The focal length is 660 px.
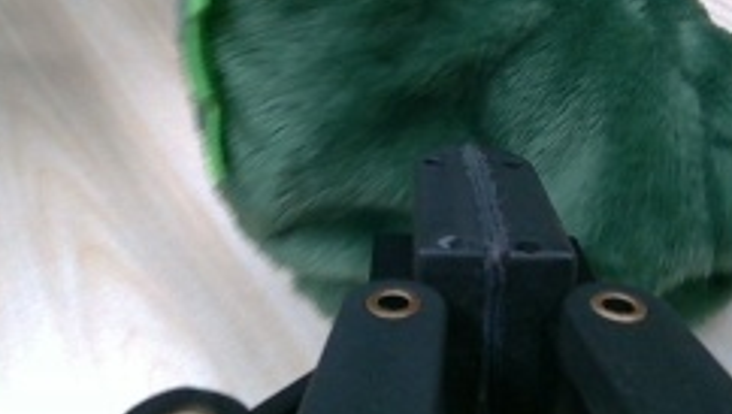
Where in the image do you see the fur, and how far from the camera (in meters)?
(488,28), 0.127 meters

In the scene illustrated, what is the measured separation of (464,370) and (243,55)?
60 millimetres

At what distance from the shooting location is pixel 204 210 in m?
0.22

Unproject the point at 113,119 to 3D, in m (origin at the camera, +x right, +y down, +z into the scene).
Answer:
(-0.095, -0.033, 0.250)

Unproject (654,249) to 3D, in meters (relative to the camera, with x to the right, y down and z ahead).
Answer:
(0.050, 0.007, 0.113)

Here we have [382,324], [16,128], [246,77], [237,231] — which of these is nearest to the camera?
[382,324]

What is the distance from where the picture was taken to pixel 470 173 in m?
0.09

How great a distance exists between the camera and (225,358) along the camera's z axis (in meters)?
0.19

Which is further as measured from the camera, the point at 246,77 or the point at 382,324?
the point at 246,77

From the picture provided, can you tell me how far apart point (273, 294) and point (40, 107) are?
13.4 cm

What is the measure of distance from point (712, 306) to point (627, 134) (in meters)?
0.06

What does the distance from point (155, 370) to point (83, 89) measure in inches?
5.08

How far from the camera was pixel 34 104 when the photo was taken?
261 mm

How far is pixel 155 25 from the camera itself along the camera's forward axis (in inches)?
11.02

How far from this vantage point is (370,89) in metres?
0.12

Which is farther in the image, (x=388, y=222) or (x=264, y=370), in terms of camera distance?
(x=264, y=370)

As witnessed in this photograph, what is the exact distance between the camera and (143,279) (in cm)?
20.7

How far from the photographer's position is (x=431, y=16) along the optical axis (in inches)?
4.96
